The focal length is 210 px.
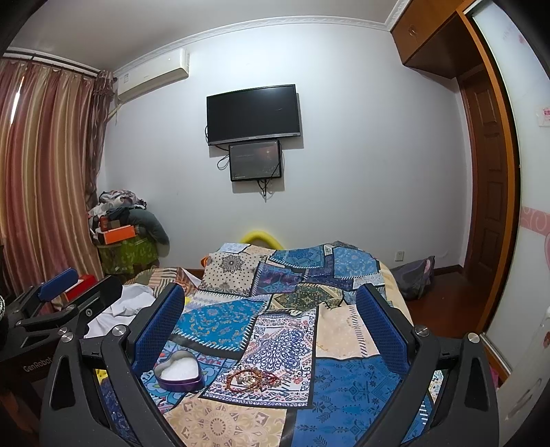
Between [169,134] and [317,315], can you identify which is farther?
[169,134]

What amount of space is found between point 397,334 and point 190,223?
73.77 inches

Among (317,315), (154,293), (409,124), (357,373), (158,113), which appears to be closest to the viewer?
(357,373)

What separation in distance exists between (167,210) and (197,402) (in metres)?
1.80

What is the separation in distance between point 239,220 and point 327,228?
72.1 centimetres

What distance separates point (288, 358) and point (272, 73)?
6.117ft

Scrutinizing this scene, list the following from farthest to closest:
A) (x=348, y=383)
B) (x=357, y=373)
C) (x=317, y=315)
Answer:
(x=317, y=315) → (x=357, y=373) → (x=348, y=383)

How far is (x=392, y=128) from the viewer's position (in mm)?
1396

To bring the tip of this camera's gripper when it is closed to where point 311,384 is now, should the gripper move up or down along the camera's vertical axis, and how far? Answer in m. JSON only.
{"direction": "down", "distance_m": 0.216}

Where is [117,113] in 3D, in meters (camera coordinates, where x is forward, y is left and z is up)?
(1.659, 1.674, 1.270)

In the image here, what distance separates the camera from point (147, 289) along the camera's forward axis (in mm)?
1038

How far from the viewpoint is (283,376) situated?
0.30 m

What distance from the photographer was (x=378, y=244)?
1.63m

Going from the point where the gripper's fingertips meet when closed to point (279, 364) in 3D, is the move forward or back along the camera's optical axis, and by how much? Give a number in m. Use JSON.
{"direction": "forward", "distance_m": 0.197}

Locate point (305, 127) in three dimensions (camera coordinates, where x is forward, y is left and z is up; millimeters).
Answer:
(1500, -292, 779)

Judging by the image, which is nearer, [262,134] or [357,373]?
[357,373]

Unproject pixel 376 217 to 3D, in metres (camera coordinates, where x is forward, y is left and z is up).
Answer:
(1.581, -0.892, 0.086)

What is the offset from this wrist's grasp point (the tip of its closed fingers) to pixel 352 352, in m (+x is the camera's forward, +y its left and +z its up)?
(0.211, -0.164, -0.209)

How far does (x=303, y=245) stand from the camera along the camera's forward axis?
171.3cm

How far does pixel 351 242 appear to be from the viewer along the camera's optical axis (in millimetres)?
1656

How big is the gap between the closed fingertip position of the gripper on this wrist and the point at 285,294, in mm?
579

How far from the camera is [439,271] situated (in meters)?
1.59

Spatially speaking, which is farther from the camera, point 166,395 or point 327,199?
point 327,199

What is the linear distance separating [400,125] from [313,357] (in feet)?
6.01

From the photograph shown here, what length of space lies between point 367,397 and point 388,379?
63 mm

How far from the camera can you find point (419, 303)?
4.296 feet

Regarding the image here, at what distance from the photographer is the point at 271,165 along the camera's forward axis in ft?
5.01
